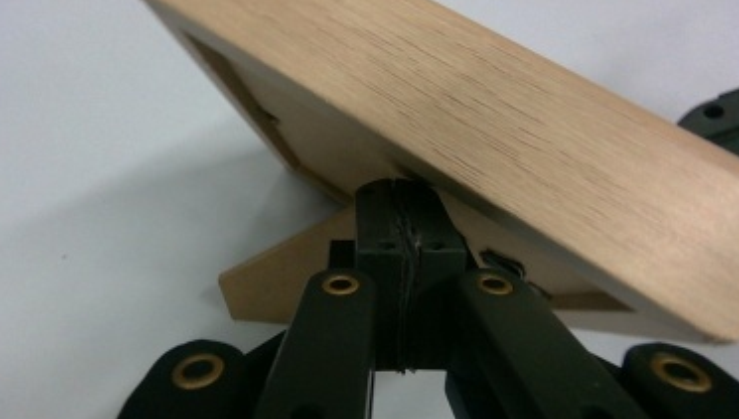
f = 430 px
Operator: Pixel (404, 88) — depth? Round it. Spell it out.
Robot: three inches
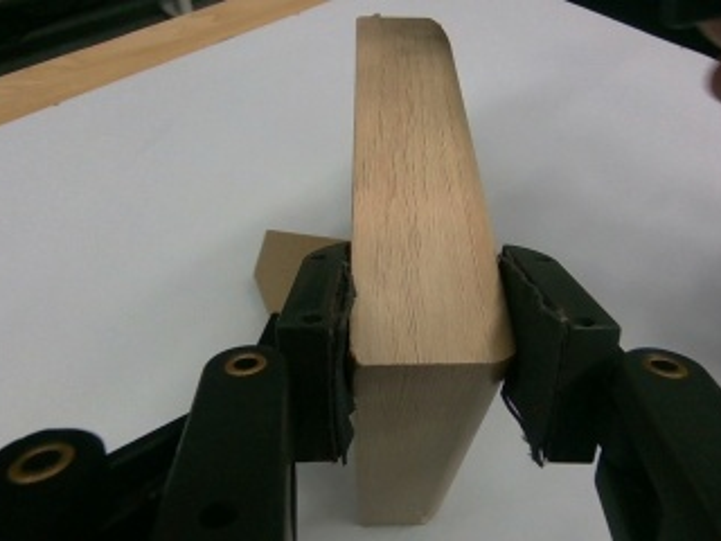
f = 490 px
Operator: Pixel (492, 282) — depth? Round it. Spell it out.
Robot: three inches
